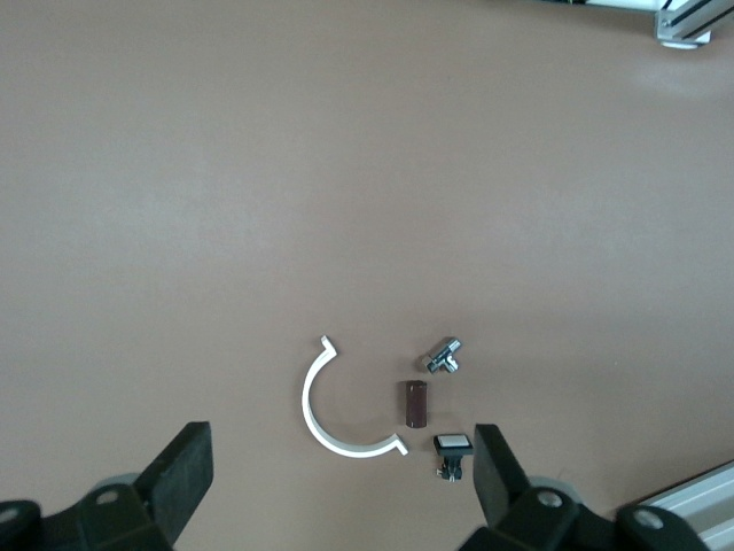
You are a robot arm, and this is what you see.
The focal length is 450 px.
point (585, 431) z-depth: 26.2 inches
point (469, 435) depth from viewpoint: 25.5 inches
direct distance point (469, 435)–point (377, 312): 8.9 inches
